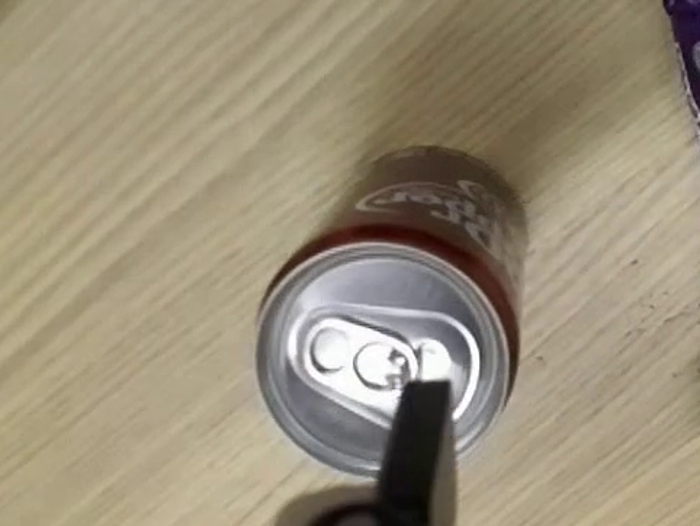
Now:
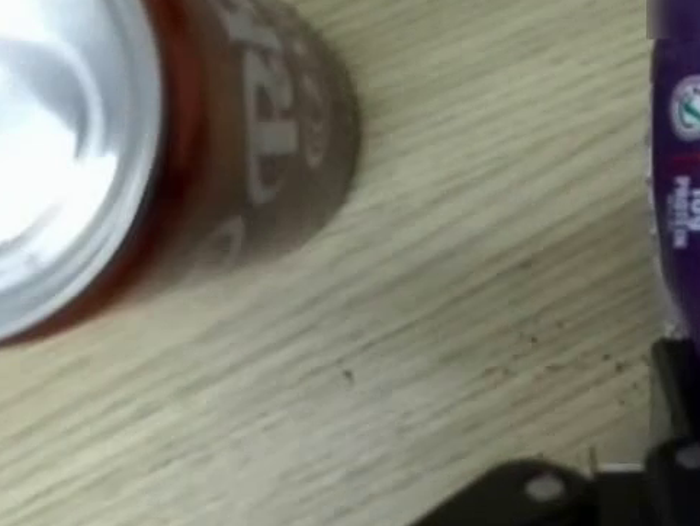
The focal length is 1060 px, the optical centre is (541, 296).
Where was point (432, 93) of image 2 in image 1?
[547, 173]
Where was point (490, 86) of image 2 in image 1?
[583, 157]
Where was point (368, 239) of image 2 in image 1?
[531, 274]
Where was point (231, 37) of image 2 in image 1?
[494, 260]
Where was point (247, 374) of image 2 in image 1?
hidden
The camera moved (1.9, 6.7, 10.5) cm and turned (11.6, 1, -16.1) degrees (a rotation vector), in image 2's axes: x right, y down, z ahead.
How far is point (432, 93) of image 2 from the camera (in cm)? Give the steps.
In image 1: (547, 173)
Lens distortion: small
With the camera's turn undone = (547, 173) rotated by (-11.6, -1, 16.1) degrees = (532, 389)
Parallax in y = 389 - 93 = 296 px
Pixels from centre = 389 - 296 = 93 px
Depth = (focal length * move down - pixels from centre * move ahead) / parallax = (1060 * 6.7 - 93 * 10.5) / 296 = (7102 - 976.5) / 296 = 6125.5 / 296 = 20.7 cm
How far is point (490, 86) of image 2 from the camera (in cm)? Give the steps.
In image 1: (583, 157)
Lens distortion: small
With the camera's turn undone = (583, 157) rotated by (-11.6, -1, 16.1) degrees = (571, 384)
Parallax in y = 384 - 86 = 298 px
Pixels from centre = 384 - 296 = 88 px
Depth = (focal length * move down - pixels from centre * move ahead) / parallax = (1060 * 6.7 - 88 * 10.5) / 298 = (7102 - 924) / 298 = 6178 / 298 = 20.7 cm
